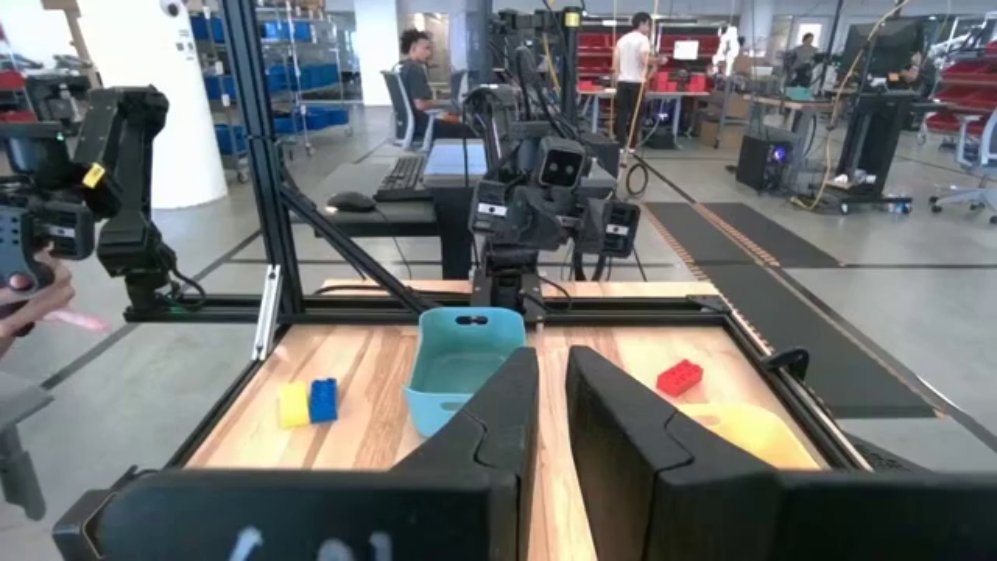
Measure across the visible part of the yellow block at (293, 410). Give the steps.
True size ~ 5.5 cm
Endpoints: (292, 384), (295, 426)
Apparent size = sqrt((295 - 292)**2 + (426 - 384)**2) = 42 px
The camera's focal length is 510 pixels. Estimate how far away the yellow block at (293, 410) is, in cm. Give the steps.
Distance = focal length * true size / apparent size = 510 * 5.5 / 42 = 66.8 cm
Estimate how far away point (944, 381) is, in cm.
212.9
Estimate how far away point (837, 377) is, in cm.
214.4
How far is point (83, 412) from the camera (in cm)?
189.2
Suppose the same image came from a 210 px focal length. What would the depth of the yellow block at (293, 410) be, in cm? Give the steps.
Distance = focal length * true size / apparent size = 210 * 5.5 / 42 = 27.5 cm
